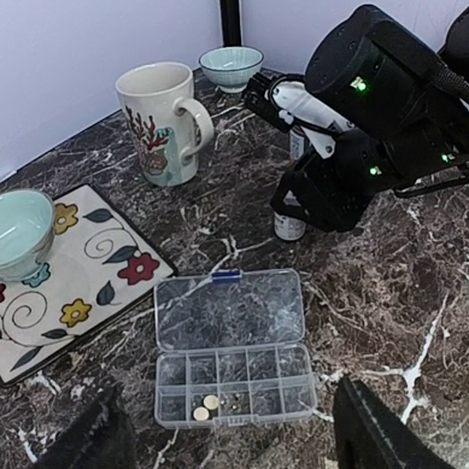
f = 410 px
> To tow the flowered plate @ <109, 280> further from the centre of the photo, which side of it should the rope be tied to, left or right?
Left.
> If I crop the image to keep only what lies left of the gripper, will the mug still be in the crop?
Yes.
